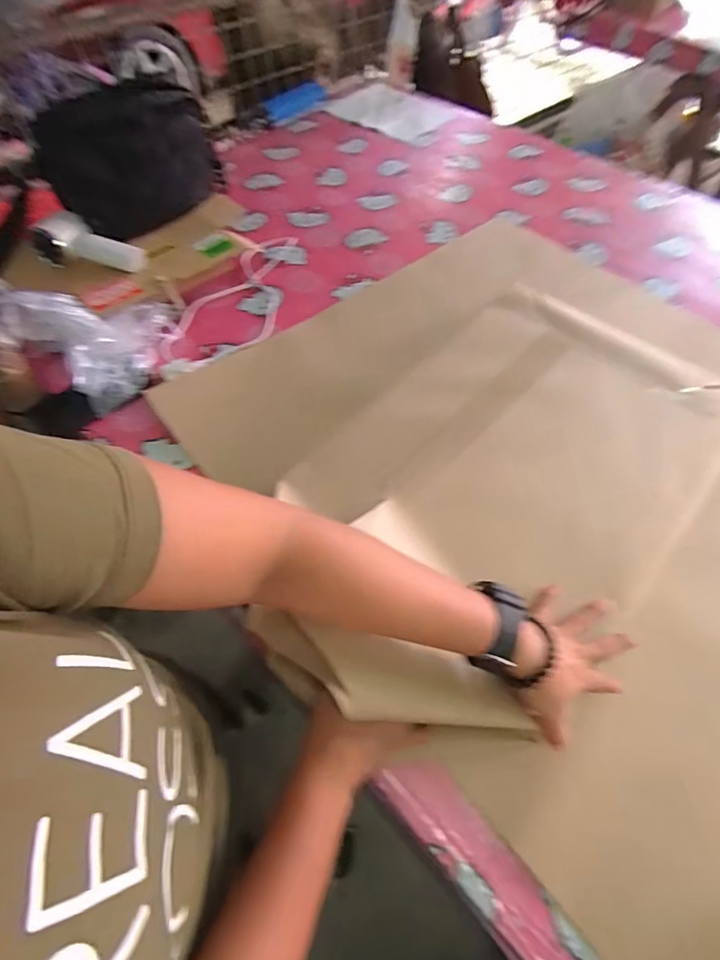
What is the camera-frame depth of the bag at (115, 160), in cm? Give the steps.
Opposite edges: (42, 177), (206, 121)
Real size across the view ≈ 28.0 cm
Apparent size = √((206 − 42)² + (177 − 121)²) = 173 px
Focal length ≈ 470 px
Distance from the camera = focal length × real size / apparent size = 470 × 28.0 / 173 = 76.1 cm
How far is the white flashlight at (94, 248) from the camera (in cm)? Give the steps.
Opposite edges: (37, 224), (134, 273)
Real size across the view ≈ 17.1 cm
Apparent size = √((134 − 37)² + (273 − 224)²) = 109 px
Distance from the camera = focal length × real size / apparent size = 470 × 17.1 / 109 = 73.7 cm
